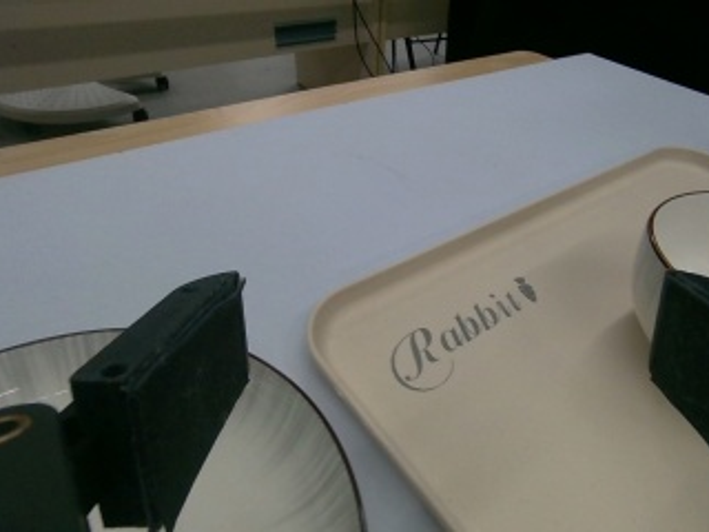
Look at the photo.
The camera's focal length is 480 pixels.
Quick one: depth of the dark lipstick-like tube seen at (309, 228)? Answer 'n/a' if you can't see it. n/a
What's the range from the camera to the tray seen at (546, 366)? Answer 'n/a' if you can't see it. I'd estimate 22.0 cm.
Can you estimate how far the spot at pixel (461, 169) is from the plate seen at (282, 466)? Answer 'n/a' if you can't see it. I get 26.9 cm.
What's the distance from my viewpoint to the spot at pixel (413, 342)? It's 23.1 cm away.
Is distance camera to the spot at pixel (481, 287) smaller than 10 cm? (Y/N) N.
